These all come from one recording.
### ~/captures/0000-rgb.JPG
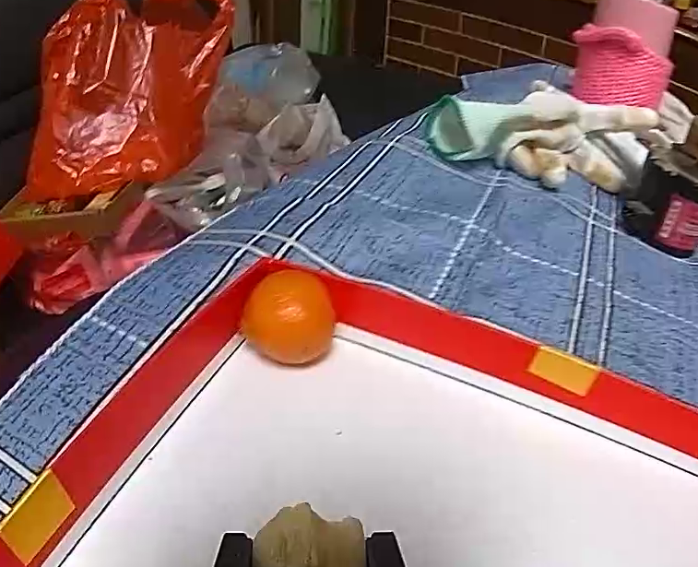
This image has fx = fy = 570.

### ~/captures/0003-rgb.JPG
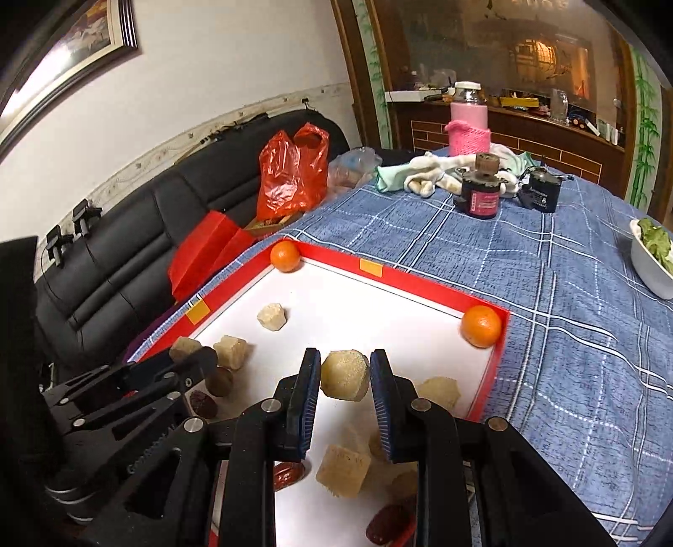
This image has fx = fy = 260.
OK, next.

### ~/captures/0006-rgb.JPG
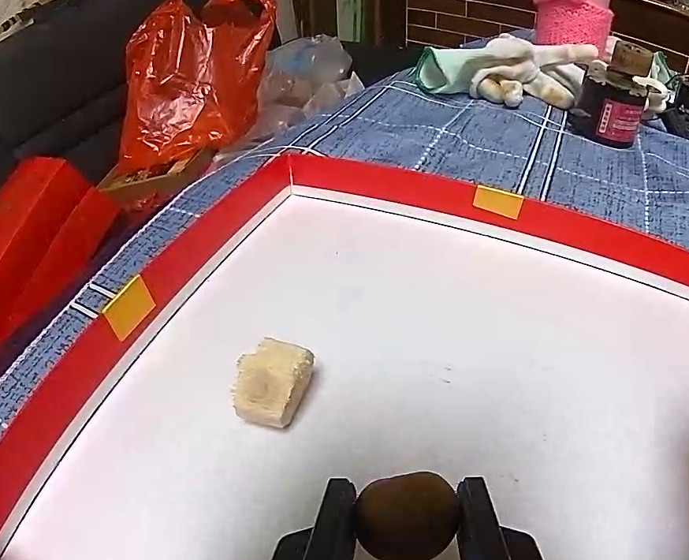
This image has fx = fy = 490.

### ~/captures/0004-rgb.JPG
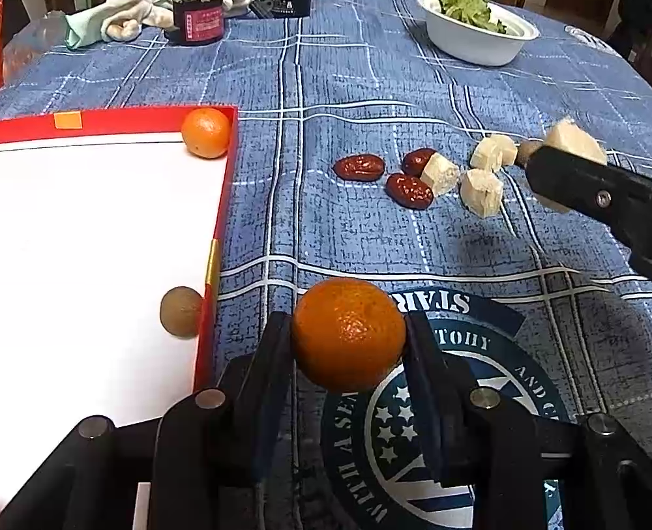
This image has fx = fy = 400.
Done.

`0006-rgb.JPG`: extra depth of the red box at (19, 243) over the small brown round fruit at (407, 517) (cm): 49
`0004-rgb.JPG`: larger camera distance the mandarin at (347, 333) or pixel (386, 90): pixel (386, 90)
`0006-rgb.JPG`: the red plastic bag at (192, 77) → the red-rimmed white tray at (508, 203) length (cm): 70
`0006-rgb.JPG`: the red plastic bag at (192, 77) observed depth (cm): 76
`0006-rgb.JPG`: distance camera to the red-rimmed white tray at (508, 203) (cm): 24
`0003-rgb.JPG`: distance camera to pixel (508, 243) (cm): 26
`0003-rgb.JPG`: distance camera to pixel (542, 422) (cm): 13
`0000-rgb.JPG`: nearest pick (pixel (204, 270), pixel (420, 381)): pixel (420, 381)
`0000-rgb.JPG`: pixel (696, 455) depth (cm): 19
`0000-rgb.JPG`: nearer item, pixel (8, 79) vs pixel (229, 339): pixel (229, 339)
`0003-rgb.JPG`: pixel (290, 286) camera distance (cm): 28
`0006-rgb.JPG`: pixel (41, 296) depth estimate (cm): 64
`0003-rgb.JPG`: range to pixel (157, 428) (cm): 7
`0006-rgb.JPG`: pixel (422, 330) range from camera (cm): 20
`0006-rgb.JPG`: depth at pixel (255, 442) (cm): 16
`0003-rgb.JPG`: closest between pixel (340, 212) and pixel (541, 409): pixel (541, 409)
